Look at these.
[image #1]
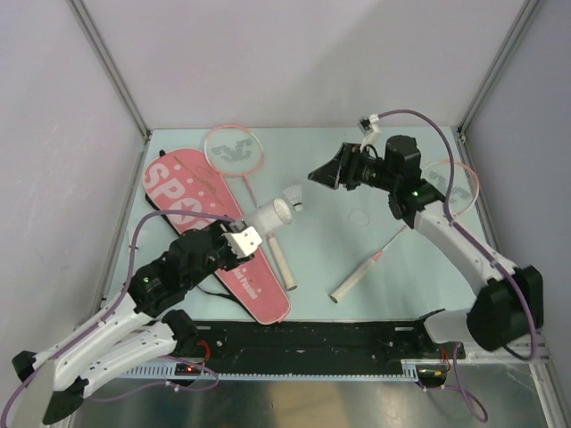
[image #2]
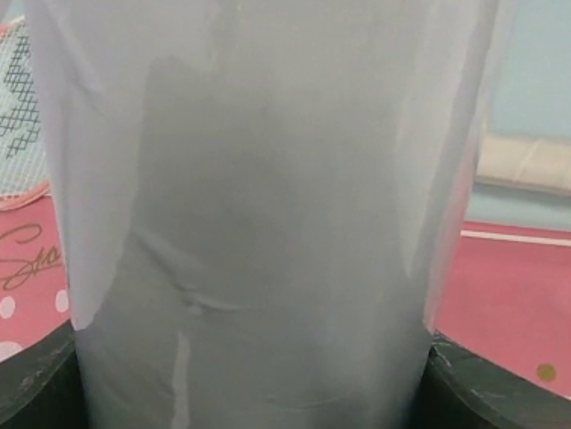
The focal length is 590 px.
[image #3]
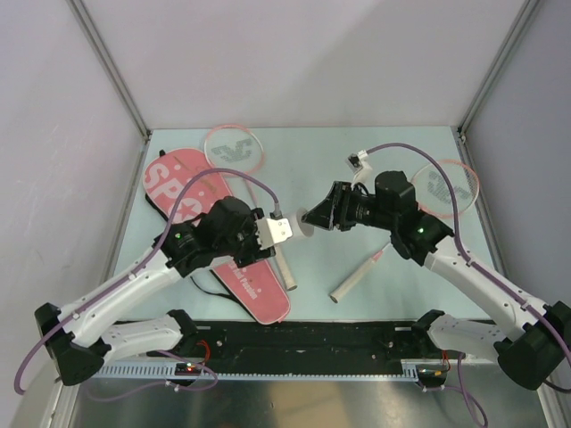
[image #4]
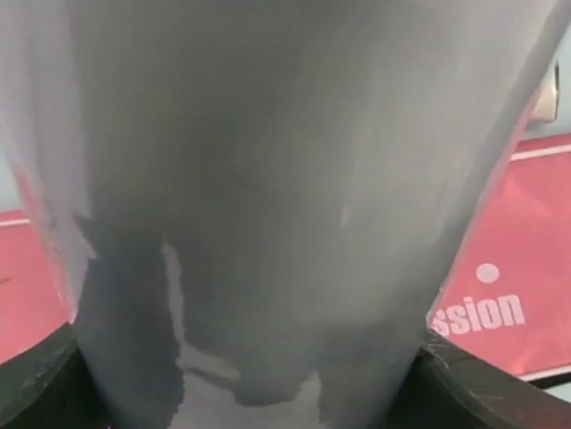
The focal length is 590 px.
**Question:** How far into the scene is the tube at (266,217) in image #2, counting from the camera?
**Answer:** 7 centimeters.

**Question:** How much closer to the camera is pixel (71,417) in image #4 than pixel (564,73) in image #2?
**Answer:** 22 centimeters.

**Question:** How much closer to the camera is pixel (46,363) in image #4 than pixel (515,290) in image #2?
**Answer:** 20 centimeters.

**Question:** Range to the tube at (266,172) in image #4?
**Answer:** 7 centimeters.

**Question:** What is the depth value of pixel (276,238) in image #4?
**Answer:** 7 centimeters.

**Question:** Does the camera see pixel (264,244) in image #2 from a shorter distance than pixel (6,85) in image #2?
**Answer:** Yes.

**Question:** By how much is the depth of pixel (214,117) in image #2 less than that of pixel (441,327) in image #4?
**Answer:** 24 centimeters.

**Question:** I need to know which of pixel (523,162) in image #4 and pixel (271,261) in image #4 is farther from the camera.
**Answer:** Pixel (523,162) in image #4.

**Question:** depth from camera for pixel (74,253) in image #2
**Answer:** 8 centimeters.

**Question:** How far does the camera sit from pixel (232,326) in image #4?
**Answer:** 8 centimeters.

